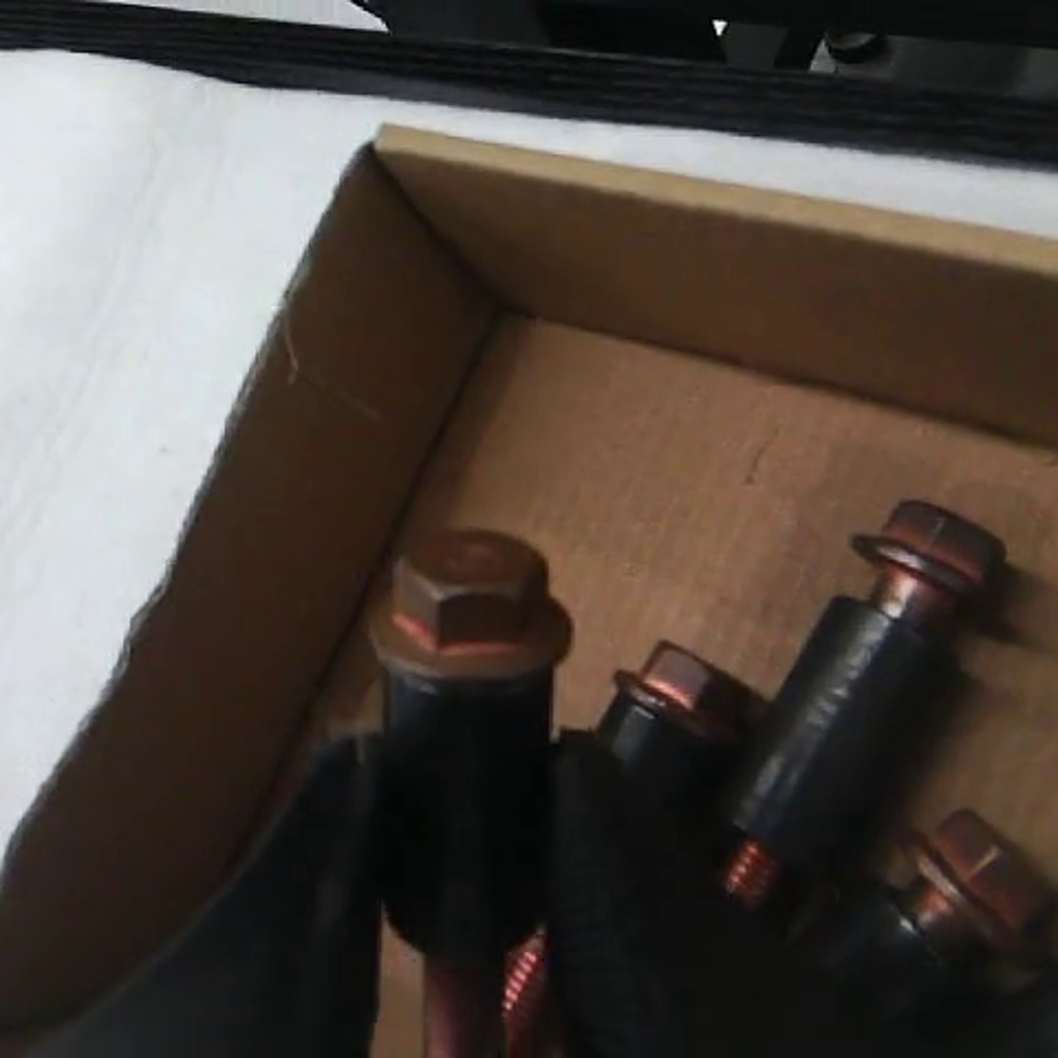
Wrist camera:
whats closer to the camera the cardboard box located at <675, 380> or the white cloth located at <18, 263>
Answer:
the cardboard box
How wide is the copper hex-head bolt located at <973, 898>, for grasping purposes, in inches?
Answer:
0.6 in
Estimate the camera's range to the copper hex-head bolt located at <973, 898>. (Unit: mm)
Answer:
131 mm
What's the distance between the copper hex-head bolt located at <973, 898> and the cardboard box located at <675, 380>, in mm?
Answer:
91 mm
